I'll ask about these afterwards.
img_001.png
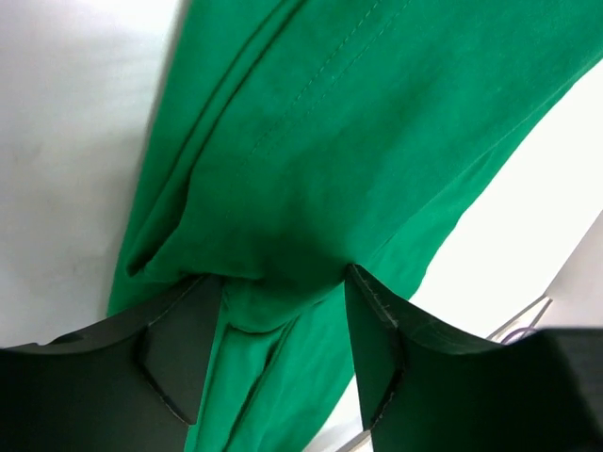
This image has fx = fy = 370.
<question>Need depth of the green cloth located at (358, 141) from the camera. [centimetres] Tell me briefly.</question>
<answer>13.9cm.</answer>
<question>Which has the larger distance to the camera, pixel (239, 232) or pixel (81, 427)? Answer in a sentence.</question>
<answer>Pixel (239, 232), it's more distant.</answer>
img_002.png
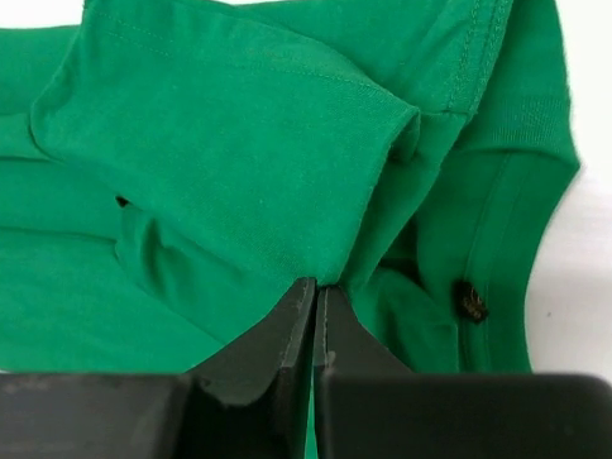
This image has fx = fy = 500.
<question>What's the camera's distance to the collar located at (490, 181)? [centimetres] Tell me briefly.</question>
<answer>Estimated at 18.3cm.</answer>
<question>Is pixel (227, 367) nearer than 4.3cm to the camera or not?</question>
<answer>no</answer>
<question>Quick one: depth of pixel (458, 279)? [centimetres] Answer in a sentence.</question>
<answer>The camera is 19.7cm from pixel (458, 279).</answer>
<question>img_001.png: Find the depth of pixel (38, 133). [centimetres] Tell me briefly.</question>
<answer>Somewhere near 8.8cm.</answer>
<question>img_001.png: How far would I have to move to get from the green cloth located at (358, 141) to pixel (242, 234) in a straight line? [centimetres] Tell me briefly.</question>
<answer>About 5.6cm apart.</answer>
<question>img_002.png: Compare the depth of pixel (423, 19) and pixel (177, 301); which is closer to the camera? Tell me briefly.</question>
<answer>Looks like pixel (423, 19).</answer>
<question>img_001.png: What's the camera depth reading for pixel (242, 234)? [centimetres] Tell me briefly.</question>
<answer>Estimated at 13.6cm.</answer>
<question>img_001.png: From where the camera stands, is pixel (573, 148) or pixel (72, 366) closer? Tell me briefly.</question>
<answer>Going with pixel (72, 366).</answer>
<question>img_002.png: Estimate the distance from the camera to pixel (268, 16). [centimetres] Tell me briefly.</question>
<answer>Estimated at 20.3cm.</answer>
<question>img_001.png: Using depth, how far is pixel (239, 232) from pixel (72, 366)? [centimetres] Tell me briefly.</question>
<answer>Straight line: 8.5cm.</answer>
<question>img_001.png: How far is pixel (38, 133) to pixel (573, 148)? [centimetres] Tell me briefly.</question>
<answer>Just about 36.4cm.</answer>
